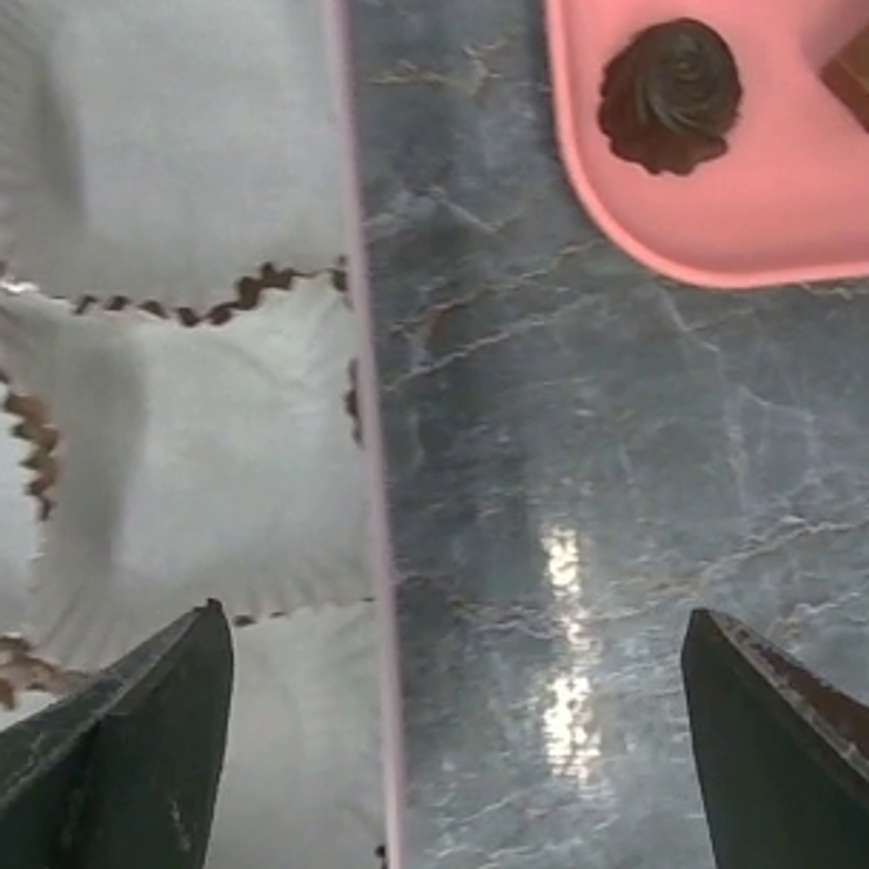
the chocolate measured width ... 0.026 m
